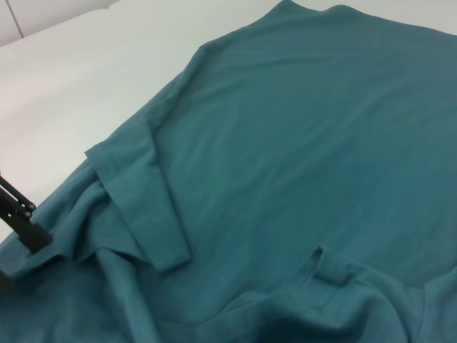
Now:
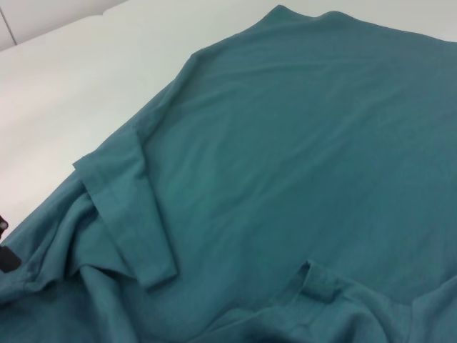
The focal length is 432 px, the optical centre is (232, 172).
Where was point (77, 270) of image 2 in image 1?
[92, 253]
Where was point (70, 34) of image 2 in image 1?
[76, 27]
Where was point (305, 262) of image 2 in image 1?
[318, 247]
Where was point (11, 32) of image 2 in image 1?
[17, 24]
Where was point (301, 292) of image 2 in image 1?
[314, 276]
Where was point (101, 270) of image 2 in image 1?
[118, 253]
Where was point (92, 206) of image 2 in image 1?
[105, 192]
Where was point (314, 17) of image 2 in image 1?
[321, 11]
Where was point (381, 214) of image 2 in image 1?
[391, 201]
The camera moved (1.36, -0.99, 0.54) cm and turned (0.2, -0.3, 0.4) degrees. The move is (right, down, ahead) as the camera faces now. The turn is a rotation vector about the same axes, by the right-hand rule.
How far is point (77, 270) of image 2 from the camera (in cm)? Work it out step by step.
Match in image 1: (92, 253)
Lens distortion: small
Without the rotation = (92, 253) rotated by (-0.2, 0.3, -0.4) degrees = (95, 255)
Parallax in x = 95 − 77 = 18 px
Pixels from centre = 95 − 232 = -137 px
Depth = (focal length × move right − pixels from centre × move ahead) / parallax = (432 × 1.36 − (-137) × 0.54) / 18 = (587.52 − (-73.98)) / 18 = 661.5 / 18 = 36.8 cm
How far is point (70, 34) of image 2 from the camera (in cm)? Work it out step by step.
Match in image 1: (76, 27)
Lens distortion: small
Without the rotation = (76, 27) rotated by (-0.2, 0.3, -0.4) degrees = (78, 30)
Parallax in x = 78 − 70 = 8 px, too small to triangulate
Estimated depth ≈ 82.0 cm
